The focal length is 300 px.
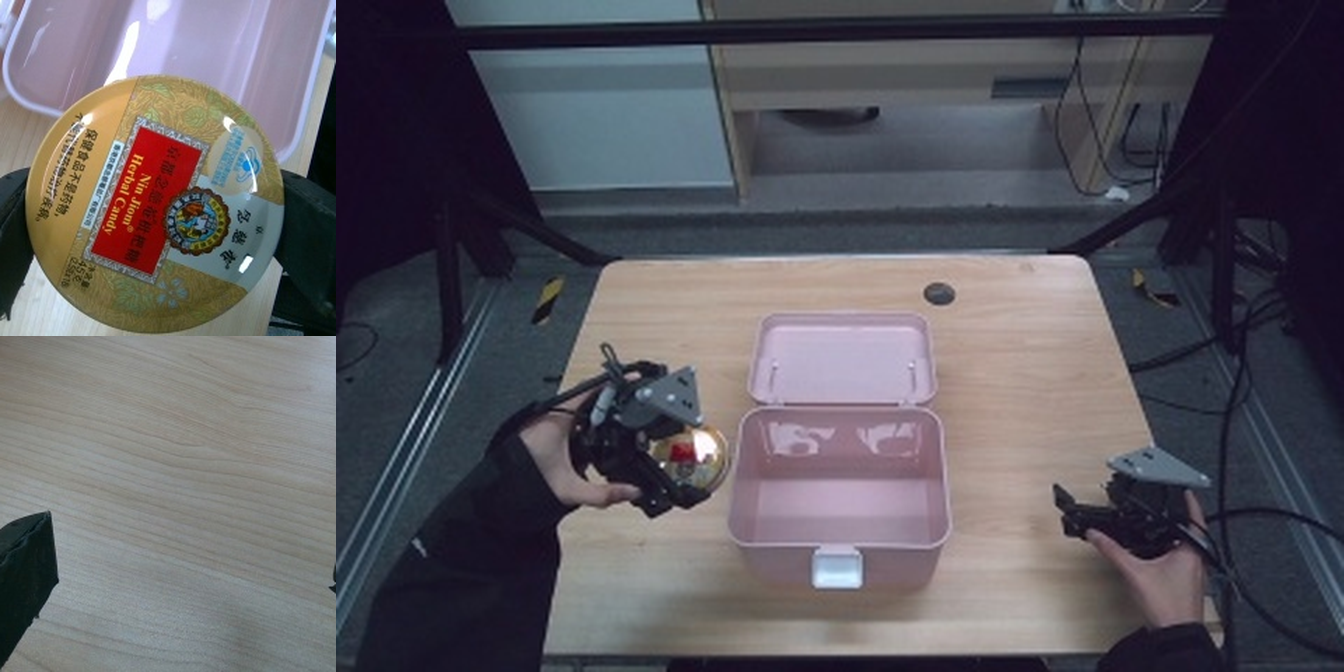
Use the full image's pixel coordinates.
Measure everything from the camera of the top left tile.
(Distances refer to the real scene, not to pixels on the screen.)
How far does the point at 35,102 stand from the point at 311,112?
246 mm

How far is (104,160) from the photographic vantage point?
0.234ft

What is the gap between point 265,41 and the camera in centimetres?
30.1

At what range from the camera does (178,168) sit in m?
0.07

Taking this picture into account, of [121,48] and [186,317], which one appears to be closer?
[186,317]

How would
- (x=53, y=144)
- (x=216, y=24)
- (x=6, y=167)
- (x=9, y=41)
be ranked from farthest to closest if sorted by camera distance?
(x=216, y=24) → (x=6, y=167) → (x=9, y=41) → (x=53, y=144)

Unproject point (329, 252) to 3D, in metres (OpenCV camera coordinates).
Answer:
(0.034, 0.018, 0.072)

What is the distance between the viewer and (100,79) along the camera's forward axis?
0.29m

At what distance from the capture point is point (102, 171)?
0.07 metres

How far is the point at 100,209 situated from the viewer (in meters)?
0.07

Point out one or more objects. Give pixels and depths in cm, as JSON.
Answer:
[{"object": "round gold candy tin", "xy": [156, 213], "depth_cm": 7.4}]

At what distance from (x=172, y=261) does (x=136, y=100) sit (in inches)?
1.56

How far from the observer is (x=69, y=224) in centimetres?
7.1

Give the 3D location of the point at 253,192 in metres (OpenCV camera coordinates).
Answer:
(0.020, 0.006, 0.078)

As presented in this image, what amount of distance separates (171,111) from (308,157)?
0.25m

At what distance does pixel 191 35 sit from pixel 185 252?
0.886ft

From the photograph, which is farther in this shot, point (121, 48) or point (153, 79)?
point (121, 48)

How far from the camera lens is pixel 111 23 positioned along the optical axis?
29.5 cm
